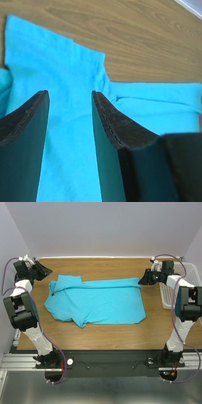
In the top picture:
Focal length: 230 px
1. Does the TCP fall short of the shirt at pixel (65, 72) after 4.4 centimetres along its heading? (yes/no)
Yes
2. teleop check: sideways distance from claw to the shirt at pixel (65, 72)?
Left by 1.1 centimetres
